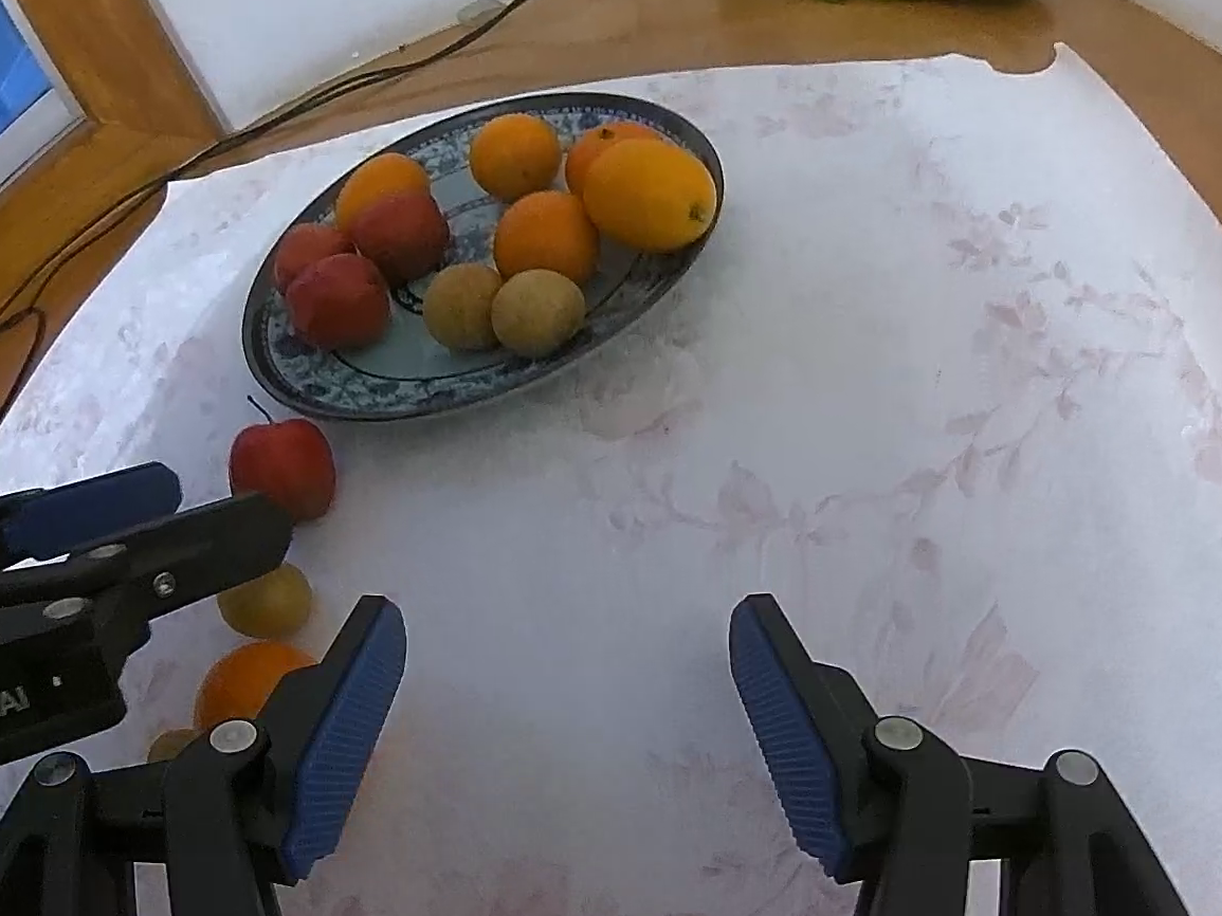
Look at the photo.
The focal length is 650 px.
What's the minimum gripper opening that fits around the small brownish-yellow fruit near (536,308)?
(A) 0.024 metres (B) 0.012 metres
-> A
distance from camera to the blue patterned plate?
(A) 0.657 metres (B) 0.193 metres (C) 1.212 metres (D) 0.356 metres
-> B
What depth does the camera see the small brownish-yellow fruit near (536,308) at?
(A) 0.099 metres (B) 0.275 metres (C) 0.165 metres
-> C
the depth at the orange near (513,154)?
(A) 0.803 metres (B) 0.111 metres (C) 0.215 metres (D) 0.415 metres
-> C
